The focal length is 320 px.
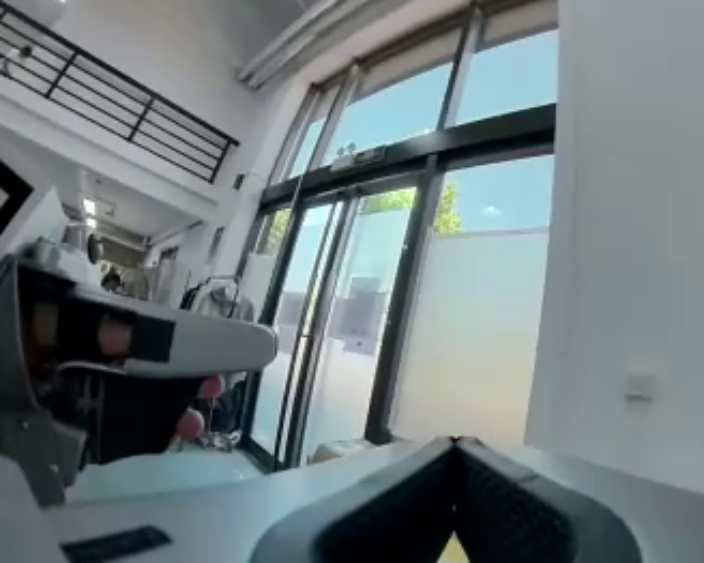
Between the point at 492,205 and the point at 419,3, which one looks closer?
the point at 492,205

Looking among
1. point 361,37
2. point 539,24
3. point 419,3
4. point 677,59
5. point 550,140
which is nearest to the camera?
point 677,59

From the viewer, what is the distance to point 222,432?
274.5cm

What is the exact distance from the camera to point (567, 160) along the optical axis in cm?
110.4

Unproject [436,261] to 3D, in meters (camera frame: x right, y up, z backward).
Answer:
(0.494, 0.123, -1.872)

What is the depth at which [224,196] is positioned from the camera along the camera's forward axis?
4149mm

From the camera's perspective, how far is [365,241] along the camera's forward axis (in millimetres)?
2409

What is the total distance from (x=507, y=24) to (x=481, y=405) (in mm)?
3012

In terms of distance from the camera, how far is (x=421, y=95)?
8.124ft

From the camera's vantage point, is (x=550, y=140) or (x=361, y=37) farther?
(x=361, y=37)

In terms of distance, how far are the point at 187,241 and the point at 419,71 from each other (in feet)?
11.954

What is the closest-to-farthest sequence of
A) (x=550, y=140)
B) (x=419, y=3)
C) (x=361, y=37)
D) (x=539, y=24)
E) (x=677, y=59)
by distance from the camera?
(x=677, y=59)
(x=550, y=140)
(x=539, y=24)
(x=419, y=3)
(x=361, y=37)

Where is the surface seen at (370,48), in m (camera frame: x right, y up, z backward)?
(0.050, 2.625, -3.283)

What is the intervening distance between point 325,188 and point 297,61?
2156 mm

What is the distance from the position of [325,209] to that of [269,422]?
1850 mm

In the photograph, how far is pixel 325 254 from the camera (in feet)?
8.734

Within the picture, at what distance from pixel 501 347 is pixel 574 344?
48.4 centimetres

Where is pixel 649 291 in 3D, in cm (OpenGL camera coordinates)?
(95.7, -3.3, -76.1)

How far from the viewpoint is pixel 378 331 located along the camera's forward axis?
2.017 metres

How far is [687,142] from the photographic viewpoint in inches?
28.54

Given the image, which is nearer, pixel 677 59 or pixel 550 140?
pixel 677 59

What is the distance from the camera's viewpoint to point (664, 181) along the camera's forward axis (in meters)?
0.782

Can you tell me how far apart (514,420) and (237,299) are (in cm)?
247.4
